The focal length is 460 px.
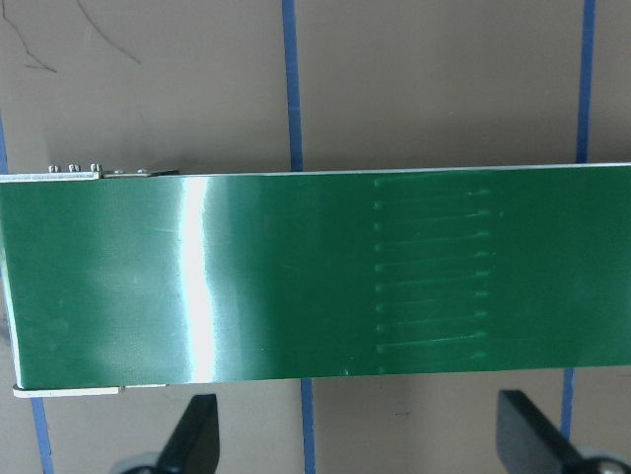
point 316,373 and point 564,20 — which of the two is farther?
point 564,20

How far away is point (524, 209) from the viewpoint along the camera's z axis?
32.3 cm

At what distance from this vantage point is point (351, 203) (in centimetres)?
31.9

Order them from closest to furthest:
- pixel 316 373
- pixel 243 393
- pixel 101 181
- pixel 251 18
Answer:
pixel 101 181 → pixel 316 373 → pixel 251 18 → pixel 243 393

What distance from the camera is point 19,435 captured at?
1.354ft

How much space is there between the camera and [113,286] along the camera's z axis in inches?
12.72

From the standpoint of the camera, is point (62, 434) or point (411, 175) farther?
point (62, 434)

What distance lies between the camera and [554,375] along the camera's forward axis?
417 millimetres

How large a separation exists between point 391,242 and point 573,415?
0.27m

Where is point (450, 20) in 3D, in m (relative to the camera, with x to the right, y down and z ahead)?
(0.104, -0.172, 0.366)

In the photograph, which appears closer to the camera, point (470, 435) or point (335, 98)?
point (335, 98)

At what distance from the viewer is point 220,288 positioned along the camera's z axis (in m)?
0.33

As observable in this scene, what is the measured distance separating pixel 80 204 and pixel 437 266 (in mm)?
253

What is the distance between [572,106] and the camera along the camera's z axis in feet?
1.24

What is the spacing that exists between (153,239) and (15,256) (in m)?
0.10

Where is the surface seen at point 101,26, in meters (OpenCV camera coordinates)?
(-0.174, -0.165, 0.359)

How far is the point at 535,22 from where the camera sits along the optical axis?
36.8 centimetres

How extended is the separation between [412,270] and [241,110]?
0.617 feet

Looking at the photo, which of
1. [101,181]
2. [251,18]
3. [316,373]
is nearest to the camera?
[101,181]

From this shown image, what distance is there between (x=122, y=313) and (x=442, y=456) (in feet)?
1.03

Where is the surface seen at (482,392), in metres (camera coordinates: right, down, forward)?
(0.148, 0.145, 0.418)

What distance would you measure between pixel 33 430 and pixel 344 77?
0.42m

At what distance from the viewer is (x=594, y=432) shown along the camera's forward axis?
42.8cm
